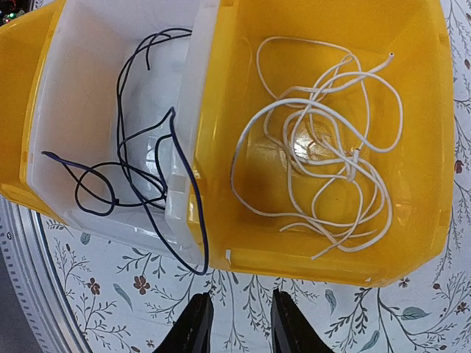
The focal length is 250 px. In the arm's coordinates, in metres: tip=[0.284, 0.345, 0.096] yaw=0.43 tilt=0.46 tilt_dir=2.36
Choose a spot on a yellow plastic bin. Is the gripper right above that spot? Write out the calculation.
Yellow plastic bin: at (247, 243)
Going straight down, the gripper lands at: (252, 265)
Gap right in the image ≈ -0.004 m
Gap up in the image ≈ 0.012 m
Image right, in the arm's axes = (cos(yaw), sin(yaw)) = (cos(0.43), sin(0.43)) = (0.909, 0.417)
Image up, in the arm's axes = (-sin(yaw), cos(yaw)) = (-0.417, 0.909)
Move = gap right * image right + gap up * image up = -0.004 * (0.909, 0.417) + 0.012 * (-0.417, 0.909) = (-0.009, 0.009) m
Target = tip + move = (0.284, 0.345) + (-0.009, 0.009) = (0.275, 0.354) m
Distance to move = sqrt((-0.009)^2 + 0.009^2) = 0.013 m
Lined up (within 0.02 m)? 0.013 < 0.02, so yes
